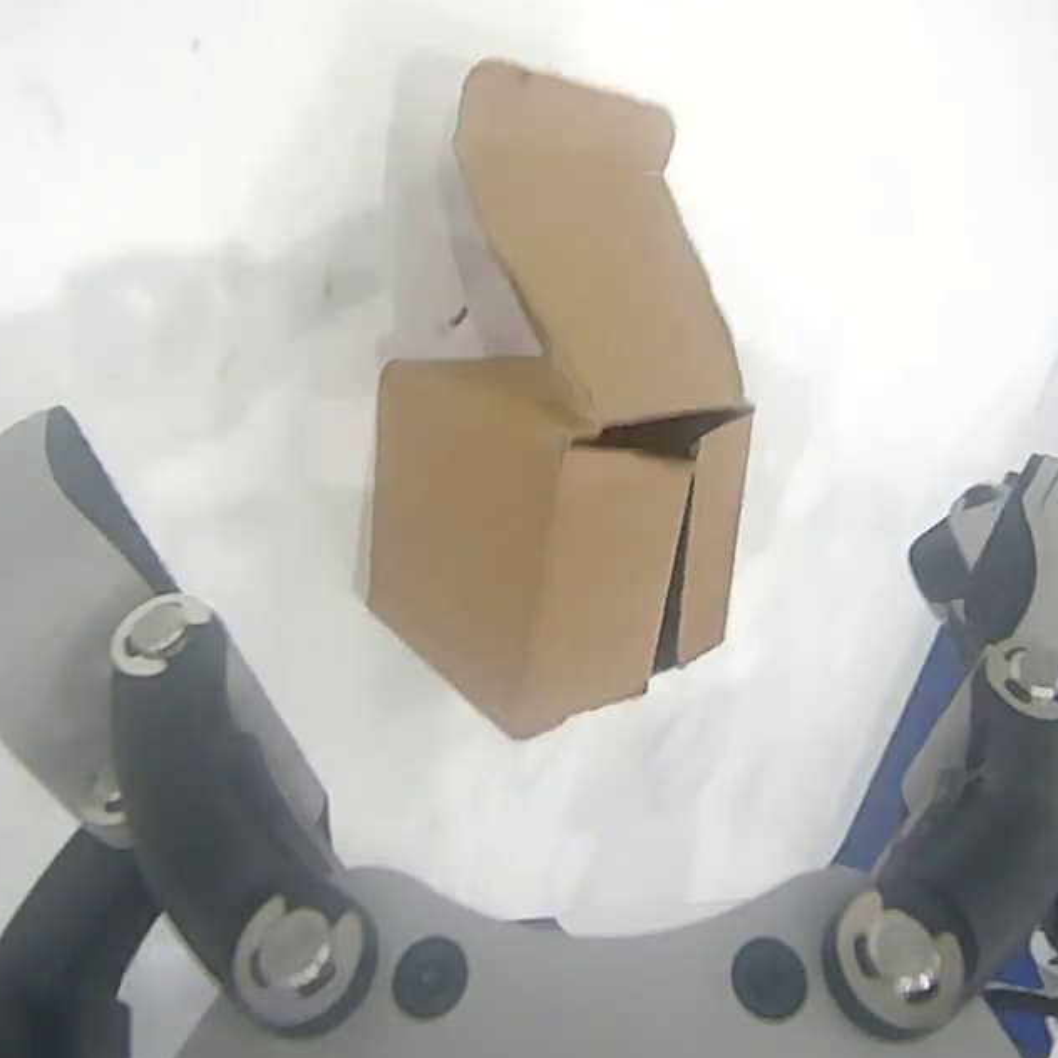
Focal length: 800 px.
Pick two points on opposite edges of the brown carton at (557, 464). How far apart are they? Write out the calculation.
True span ≈ 17.7 cm
Endpoints: (521, 736), (607, 94)
Span in pixels = √((607 - 521)² + (736 - 94)²) = 648 px
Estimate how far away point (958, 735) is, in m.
0.085
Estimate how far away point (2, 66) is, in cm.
15.9
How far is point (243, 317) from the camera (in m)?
0.206
